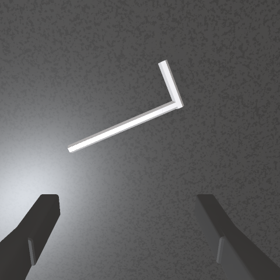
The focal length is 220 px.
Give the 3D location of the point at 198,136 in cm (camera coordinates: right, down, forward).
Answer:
(4.2, -0.3, 15.8)

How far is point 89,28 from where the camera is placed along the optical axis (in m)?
0.140

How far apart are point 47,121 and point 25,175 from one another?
0.046 meters

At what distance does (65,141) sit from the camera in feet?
0.519

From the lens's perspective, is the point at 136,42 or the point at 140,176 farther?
the point at 140,176

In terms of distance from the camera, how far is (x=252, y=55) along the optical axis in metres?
0.145

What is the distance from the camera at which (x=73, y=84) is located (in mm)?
148

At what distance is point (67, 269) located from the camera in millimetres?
186

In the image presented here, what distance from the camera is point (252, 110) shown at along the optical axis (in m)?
0.154

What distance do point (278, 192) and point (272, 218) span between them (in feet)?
0.075

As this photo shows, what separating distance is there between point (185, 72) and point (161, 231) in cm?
12.2

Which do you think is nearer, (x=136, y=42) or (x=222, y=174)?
(x=136, y=42)

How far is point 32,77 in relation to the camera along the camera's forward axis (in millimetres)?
147

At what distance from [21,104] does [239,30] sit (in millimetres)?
152

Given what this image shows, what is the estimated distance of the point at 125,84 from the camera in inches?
5.86

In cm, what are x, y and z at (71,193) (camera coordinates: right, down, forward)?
(-5.2, 4.1, 16.9)
